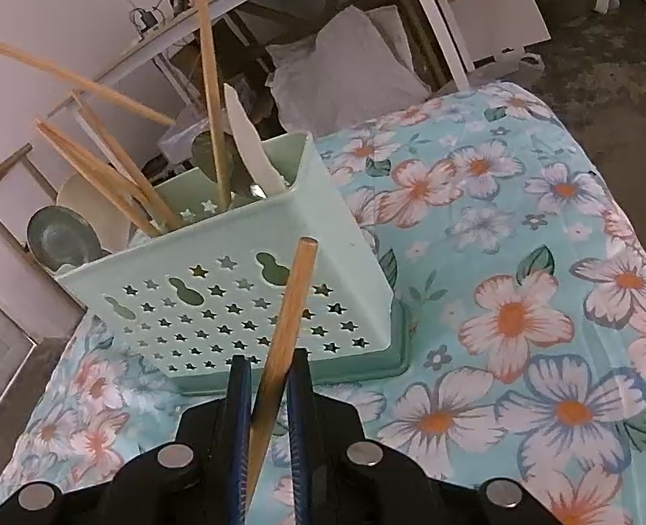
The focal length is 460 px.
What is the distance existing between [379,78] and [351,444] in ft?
5.12

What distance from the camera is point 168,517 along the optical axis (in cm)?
6.5

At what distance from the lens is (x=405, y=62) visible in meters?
1.48

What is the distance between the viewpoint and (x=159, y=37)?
1.02m

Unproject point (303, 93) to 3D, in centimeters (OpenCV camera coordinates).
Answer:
(-5.6, -56.3, 144.2)

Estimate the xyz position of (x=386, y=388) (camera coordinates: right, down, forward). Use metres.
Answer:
(0.038, 0.074, 0.260)

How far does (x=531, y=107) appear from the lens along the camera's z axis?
1.296 feet

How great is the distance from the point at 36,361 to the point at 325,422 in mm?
1996

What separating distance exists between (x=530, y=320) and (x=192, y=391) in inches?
9.75

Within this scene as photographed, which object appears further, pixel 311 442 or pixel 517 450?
pixel 517 450

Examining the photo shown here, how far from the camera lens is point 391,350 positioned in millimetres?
264

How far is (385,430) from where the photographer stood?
0.775 feet

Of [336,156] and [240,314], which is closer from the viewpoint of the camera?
[240,314]

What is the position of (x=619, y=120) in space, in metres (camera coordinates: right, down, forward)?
(0.863, -0.393, 1.051)

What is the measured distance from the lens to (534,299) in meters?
0.24

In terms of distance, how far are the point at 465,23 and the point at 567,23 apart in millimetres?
496

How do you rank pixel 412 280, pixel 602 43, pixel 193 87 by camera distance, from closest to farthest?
pixel 412 280 → pixel 602 43 → pixel 193 87

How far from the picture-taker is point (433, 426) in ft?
0.73

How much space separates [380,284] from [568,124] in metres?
1.19

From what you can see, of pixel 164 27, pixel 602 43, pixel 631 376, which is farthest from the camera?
pixel 602 43

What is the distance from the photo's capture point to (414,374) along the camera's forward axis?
0.26 meters

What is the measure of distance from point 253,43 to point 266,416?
92.03 inches

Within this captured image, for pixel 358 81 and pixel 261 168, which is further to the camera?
pixel 358 81
